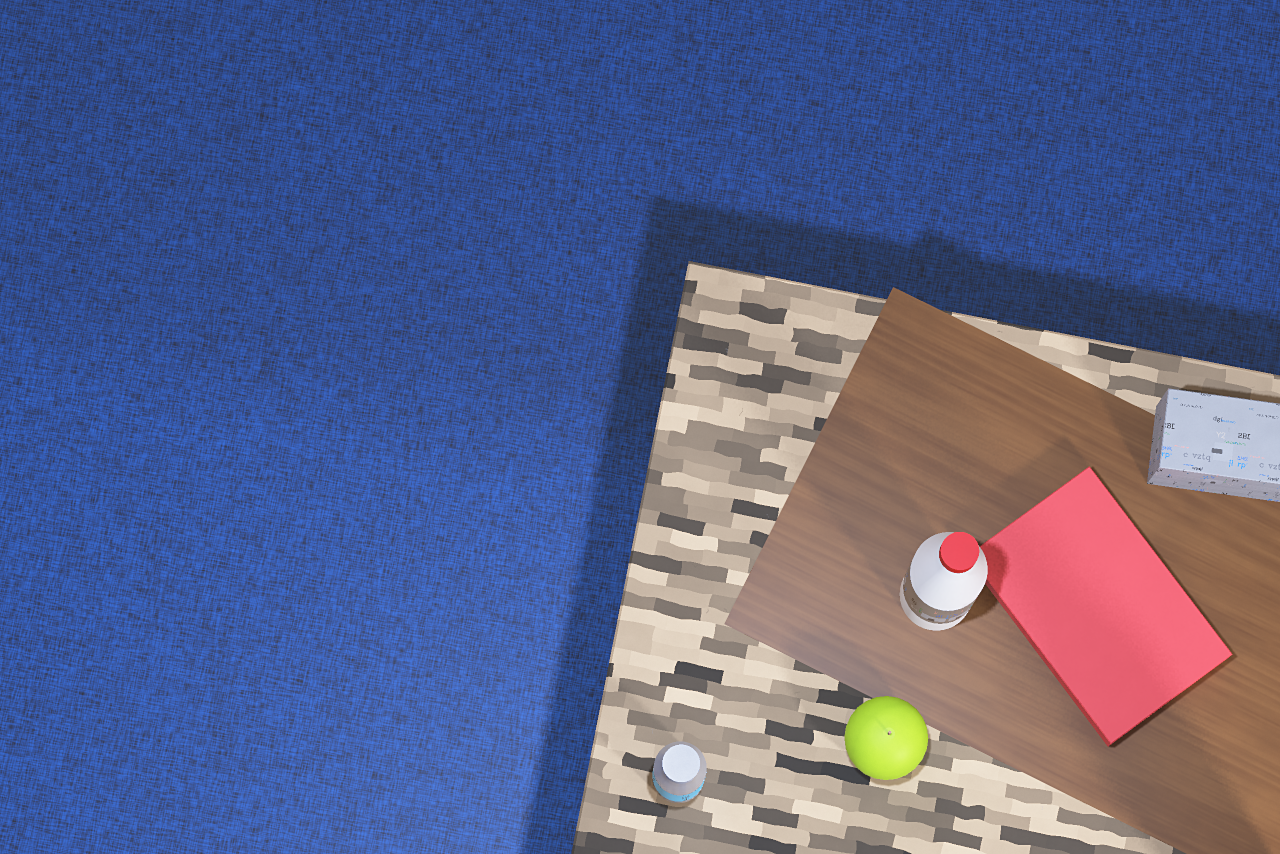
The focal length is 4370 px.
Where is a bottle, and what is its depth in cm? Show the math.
Pixel: (679, 772)
Edges: (653, 767), (704, 777)
Span in the image = sqrt((704 - 653)^2 + (777 - 767)^2) = 52 px
Physical span ≈ 4.2 cm
Depth = focal length * physical span / span in the image = 4370 * 4.2 / 52 = 353.0 cm
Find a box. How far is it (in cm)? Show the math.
Pixel: (1100, 606)
Edges: (1027, 511), (1170, 700)
Span in the image = sqrt((1170 - 1027)^2 + (700 - 511)^2) = 237 px
Physical span ≈ 19.4 cm
Depth = focal length * physical span / span in the image = 4370 * 19.4 / 237 = 357.7 cm
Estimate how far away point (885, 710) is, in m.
3.53
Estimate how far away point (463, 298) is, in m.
4.31
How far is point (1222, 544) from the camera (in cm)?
362.1
